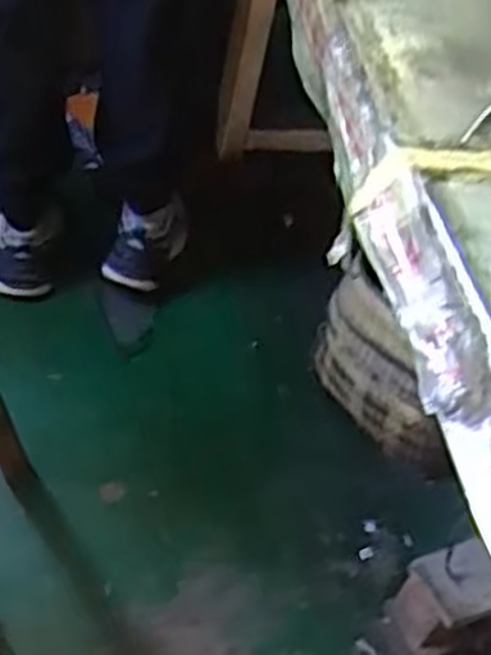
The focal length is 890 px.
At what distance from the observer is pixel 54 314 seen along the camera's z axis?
1.451m

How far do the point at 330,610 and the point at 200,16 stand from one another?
36.15 inches

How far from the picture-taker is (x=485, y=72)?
768 millimetres

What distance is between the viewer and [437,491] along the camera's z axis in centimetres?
130.7

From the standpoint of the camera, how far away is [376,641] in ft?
3.765

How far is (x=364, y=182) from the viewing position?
0.685 m

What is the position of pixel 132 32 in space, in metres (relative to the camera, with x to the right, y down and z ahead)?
(-0.161, -0.405, 1.308)

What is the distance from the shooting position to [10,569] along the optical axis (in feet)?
3.659

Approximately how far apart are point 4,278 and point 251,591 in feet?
2.128

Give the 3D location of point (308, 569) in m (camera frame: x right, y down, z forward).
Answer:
(0.087, 0.332, 1.209)

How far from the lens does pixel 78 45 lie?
1.260 meters

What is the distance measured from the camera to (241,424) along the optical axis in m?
1.386

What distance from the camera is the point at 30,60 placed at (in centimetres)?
125.9

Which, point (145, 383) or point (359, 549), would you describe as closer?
point (359, 549)

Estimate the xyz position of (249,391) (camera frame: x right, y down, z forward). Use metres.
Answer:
(0.005, 0.103, 1.430)

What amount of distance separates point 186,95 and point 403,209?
2.995 feet

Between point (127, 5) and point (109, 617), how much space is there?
32.33 inches

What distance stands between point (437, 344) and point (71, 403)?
0.889m

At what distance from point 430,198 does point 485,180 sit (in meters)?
0.052
